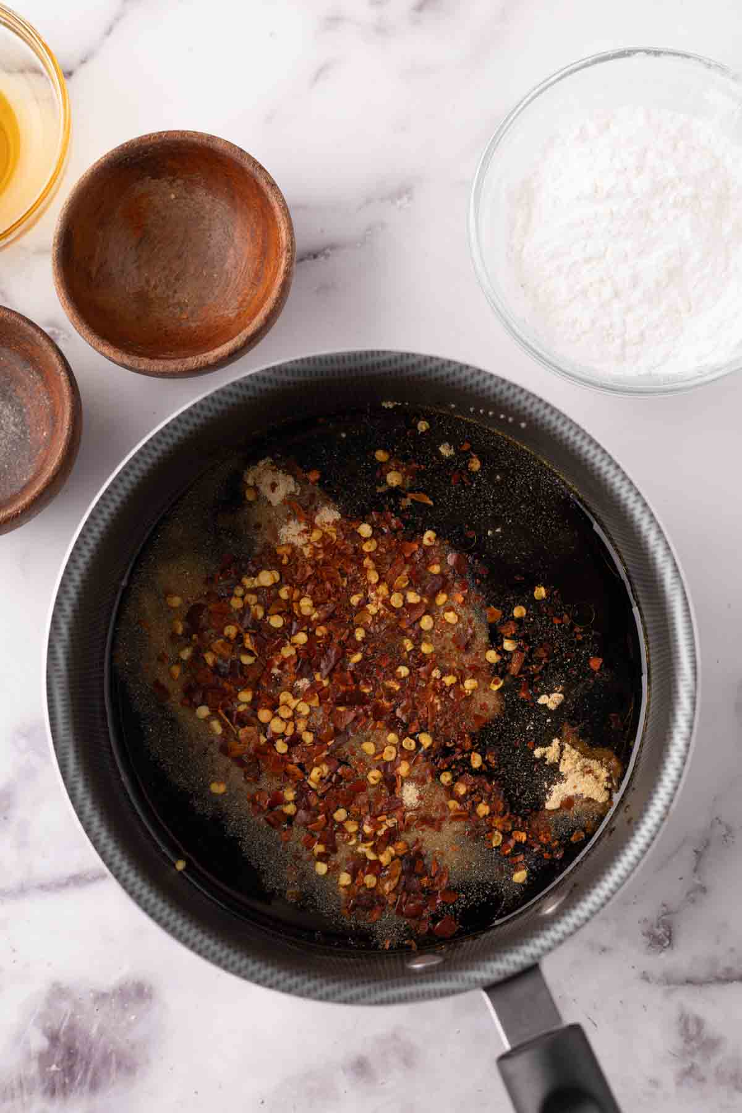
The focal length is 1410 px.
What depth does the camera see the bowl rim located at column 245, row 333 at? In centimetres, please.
Looks like 44.6cm.

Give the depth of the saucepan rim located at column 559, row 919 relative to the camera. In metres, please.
Maybe 0.432m.

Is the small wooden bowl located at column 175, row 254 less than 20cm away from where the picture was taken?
No.

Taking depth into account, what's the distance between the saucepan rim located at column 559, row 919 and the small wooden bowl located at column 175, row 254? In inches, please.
Looks like 9.9in.

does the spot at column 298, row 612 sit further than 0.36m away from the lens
Yes.

